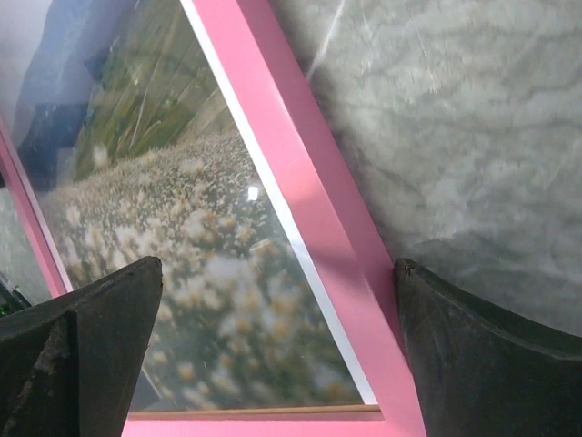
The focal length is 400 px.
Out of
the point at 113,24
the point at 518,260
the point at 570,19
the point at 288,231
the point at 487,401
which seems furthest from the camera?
the point at 113,24

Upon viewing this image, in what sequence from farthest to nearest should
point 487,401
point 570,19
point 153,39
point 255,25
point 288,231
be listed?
point 153,39 → point 288,231 → point 255,25 → point 570,19 → point 487,401

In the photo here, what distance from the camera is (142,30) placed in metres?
0.204

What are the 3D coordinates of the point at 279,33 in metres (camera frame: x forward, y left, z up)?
(0.157, 0.005, 0.074)

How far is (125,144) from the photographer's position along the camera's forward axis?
9.35 inches

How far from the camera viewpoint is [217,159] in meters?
0.190

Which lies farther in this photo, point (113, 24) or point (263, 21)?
point (113, 24)

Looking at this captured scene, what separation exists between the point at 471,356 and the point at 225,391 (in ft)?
0.591

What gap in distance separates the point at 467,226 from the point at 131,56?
0.192 metres

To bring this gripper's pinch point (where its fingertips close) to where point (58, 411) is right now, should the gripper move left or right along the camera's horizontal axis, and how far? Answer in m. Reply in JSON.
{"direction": "left", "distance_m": 0.044}

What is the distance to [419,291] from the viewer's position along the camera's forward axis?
117 mm

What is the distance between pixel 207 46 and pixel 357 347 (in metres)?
0.143

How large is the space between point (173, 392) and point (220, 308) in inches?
3.87

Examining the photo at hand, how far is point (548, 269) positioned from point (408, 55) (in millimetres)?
82

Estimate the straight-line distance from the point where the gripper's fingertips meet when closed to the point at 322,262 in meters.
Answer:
0.018

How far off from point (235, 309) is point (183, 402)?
0.339 ft

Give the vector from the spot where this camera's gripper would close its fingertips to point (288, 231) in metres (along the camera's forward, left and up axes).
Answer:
(0.024, -0.005, 0.012)

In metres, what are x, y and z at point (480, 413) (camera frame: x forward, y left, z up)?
(0.080, -0.039, -0.040)

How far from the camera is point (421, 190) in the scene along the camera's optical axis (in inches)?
5.53

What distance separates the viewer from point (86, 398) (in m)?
0.095

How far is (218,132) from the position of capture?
7.32 inches

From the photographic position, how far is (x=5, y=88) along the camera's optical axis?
34.5 cm

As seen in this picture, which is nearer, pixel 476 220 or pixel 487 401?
pixel 487 401

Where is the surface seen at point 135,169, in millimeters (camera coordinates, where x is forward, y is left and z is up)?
(237, 94, 29)

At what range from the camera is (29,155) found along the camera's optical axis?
341mm

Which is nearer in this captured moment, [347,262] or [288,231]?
[347,262]

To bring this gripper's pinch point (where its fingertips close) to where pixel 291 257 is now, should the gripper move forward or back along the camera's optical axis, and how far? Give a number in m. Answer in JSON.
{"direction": "forward", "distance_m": 0.027}
